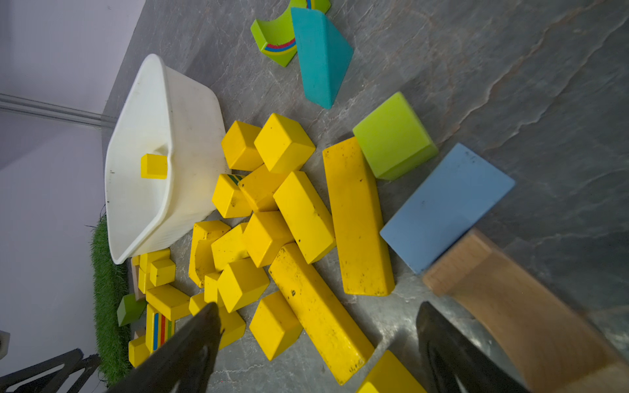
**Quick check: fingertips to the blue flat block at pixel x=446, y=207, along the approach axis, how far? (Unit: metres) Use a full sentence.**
Measured along the approach axis, the fingertips are short of the blue flat block at pixel x=446, y=207 by 0.03 metres.

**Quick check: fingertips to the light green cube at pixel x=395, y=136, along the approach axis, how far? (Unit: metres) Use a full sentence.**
Measured along the approach axis, the fingertips are short of the light green cube at pixel x=395, y=136 by 0.05 metres.

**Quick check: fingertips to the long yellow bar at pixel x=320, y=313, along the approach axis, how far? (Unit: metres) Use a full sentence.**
Measured along the approach axis, the fingertips are short of the long yellow bar at pixel x=320, y=313 by 0.04 metres.

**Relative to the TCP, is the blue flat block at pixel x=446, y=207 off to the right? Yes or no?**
yes

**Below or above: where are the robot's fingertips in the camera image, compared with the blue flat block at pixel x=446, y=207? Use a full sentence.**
The robot's fingertips appear below the blue flat block at pixel x=446, y=207 in the camera image.

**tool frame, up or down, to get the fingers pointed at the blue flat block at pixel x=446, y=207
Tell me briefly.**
The gripper should go up.

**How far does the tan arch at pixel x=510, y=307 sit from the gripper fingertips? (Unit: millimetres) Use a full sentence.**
The Euclidean distance from the gripper fingertips to the tan arch at pixel x=510, y=307 is 85 millimetres.

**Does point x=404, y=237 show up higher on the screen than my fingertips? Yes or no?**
Yes.

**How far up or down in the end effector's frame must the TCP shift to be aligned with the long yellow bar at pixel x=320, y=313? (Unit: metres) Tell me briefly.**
Shift 0.05 metres down.

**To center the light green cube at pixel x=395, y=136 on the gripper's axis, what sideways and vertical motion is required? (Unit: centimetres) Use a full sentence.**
Move the gripper 4 centimetres to the right and 6 centimetres up.

